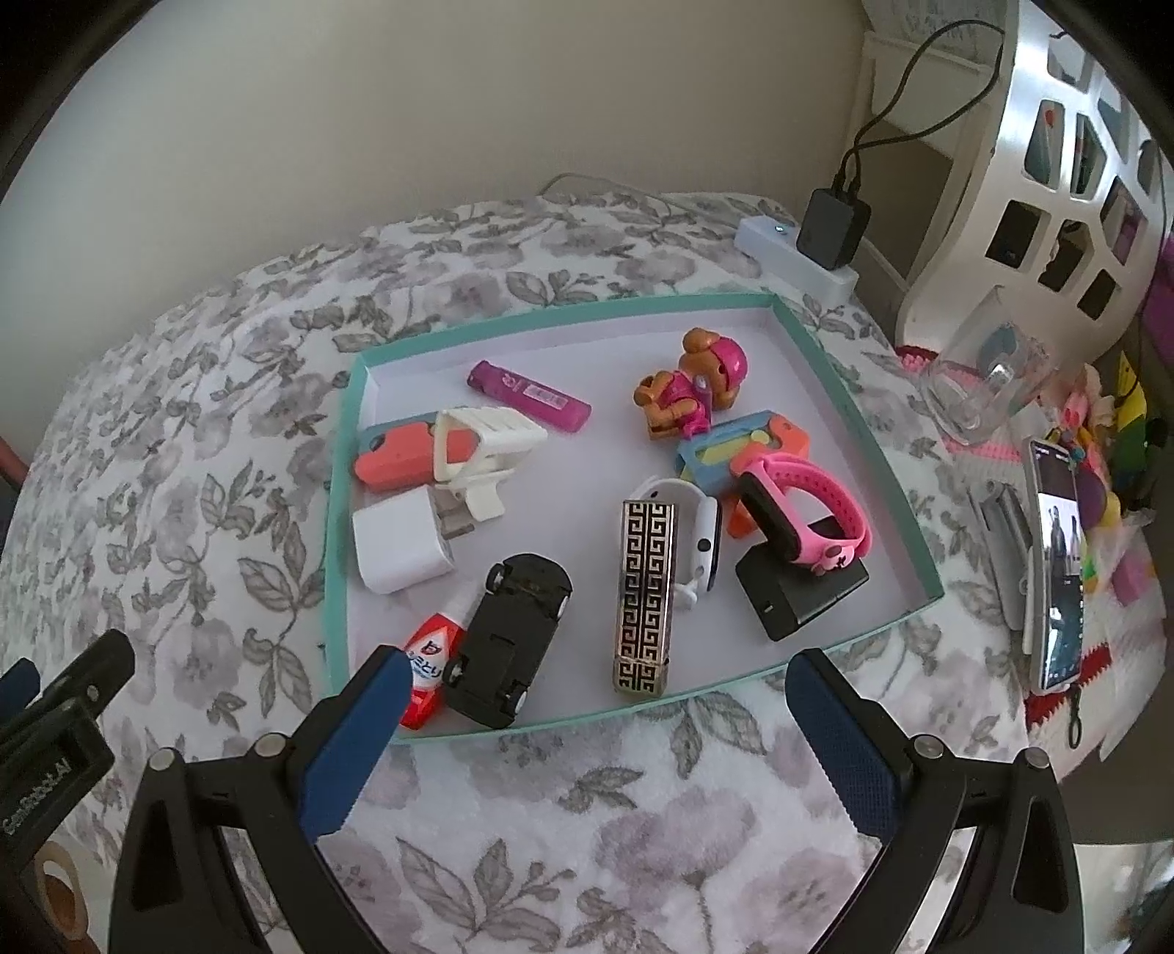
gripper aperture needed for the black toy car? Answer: 1.4 inches
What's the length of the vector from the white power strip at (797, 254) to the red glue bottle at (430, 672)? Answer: 16.0 inches
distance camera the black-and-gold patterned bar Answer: 6.9 inches
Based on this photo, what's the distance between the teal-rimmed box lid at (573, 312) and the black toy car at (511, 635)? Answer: 8.0 inches
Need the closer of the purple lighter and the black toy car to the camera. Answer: The black toy car
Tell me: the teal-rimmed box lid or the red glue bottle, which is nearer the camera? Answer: The red glue bottle
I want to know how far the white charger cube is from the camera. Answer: 7.6 inches
